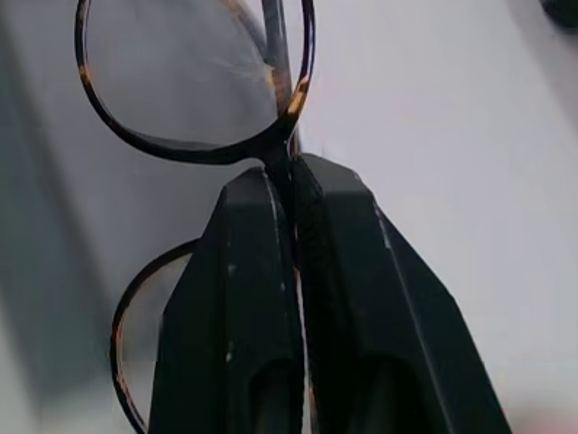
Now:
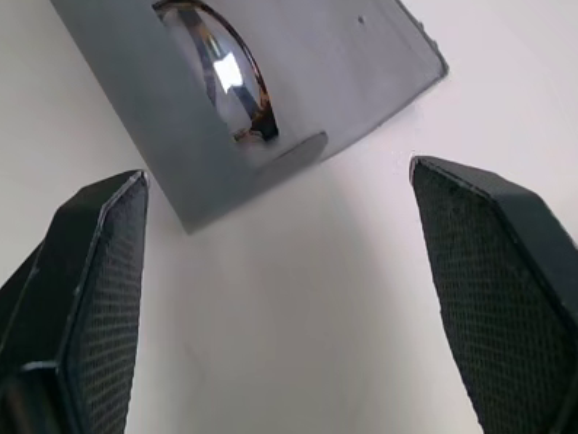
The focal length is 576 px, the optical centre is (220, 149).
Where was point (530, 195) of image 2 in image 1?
on the gripper
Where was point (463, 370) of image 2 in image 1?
on the gripper
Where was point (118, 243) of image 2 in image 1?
on the gripper
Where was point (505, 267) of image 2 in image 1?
on the gripper
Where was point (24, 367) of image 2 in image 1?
on the gripper
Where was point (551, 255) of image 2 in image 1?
on the gripper
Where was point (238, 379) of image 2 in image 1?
out of view
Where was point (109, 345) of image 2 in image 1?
on the gripper
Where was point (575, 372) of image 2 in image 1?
on the gripper
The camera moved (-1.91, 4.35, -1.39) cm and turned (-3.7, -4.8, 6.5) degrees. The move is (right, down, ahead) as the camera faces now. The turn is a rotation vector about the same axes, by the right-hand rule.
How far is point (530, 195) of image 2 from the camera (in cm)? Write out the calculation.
In image 1: it moves with the camera, so can't triangulate
Estimated depth ≈ 7.4 cm
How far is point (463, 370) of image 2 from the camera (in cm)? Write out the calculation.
In image 1: it moves with the camera, so can't triangulate
Estimated depth ≈ 8.1 cm
